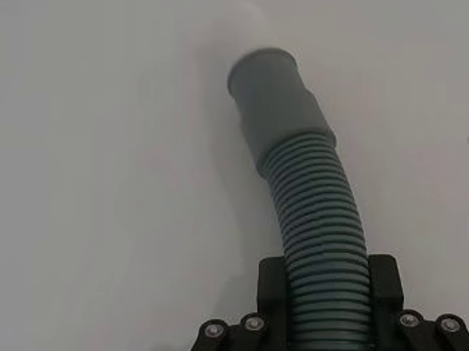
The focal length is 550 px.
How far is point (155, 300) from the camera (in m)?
0.190
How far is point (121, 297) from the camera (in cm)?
19.1
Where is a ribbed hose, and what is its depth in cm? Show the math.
Pixel: (327, 256)
Endpoints: (285, 256), (364, 243)
Apparent size = √((364 − 285)² + (256 − 243)²) = 80 px
Real size ≈ 2.4 cm
Depth = focal length × real size / apparent size = 550 × 2.4 / 80 = 16.5 cm
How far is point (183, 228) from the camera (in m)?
0.201
